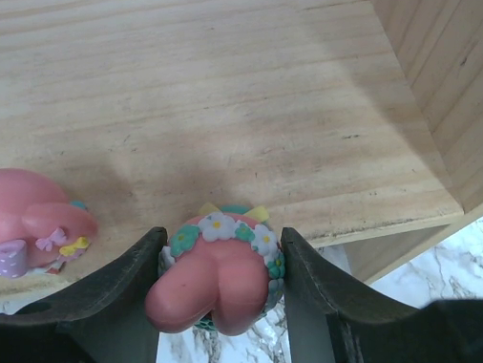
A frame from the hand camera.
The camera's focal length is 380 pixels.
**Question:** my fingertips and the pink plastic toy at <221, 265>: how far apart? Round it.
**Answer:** 4cm

